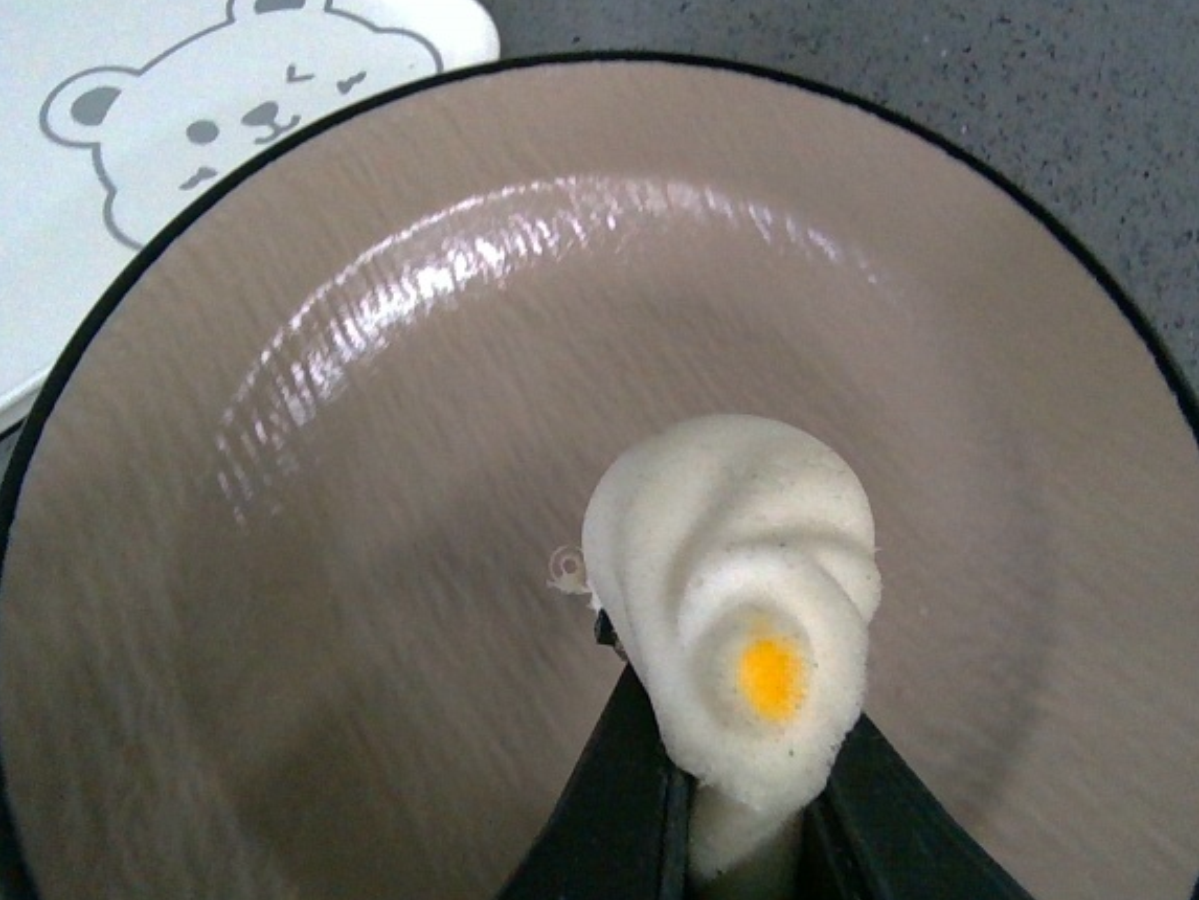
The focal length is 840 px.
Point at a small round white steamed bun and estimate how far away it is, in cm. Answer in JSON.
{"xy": [729, 541], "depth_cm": 7.5}
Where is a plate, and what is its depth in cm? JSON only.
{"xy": [291, 691], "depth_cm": 14.8}
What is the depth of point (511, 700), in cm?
15.3
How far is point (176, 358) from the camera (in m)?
0.16
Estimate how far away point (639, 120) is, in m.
0.19
